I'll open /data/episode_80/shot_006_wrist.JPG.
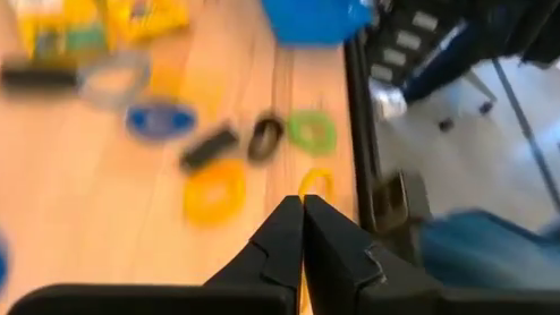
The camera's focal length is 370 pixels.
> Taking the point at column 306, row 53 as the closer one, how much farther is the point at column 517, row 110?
1717 millimeters
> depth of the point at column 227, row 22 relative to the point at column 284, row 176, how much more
85 millimeters
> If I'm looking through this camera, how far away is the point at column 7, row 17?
323 millimeters
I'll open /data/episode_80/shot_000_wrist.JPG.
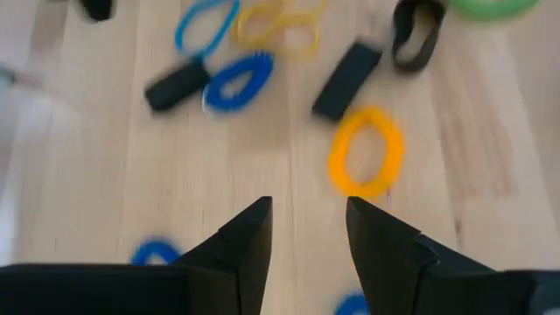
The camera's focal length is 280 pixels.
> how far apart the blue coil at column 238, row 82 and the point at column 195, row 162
70 millimeters
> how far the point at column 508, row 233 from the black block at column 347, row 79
127 millimeters
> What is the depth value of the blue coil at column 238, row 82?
219 millimeters
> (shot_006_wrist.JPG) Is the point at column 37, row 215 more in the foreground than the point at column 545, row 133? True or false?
true
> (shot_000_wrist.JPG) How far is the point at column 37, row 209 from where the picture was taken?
251 millimeters
